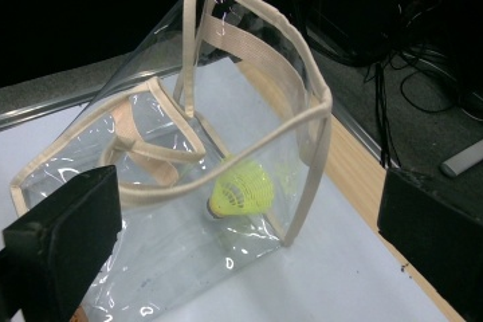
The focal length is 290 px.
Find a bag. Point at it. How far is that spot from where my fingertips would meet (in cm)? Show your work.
Where the fingertips would meet: pixel (247, 177), depth: about 11.2 cm
Bag: pixel (207, 118), depth: about 41.5 cm
Ahead = object depth - fingertip depth = 41.5 - 11.2 = 30.3 cm
Right of the fingertips: about -3.4 cm
Down from the fingertips: about -6.6 cm
Distance = sqrt(ahead^2 + right^2 + down^2) = sqrt(30.3^2 + (-3.4)^2 + (-6.6)^2) = 31.2 cm
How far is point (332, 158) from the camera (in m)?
0.42
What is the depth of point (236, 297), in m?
0.30
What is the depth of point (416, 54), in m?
1.53
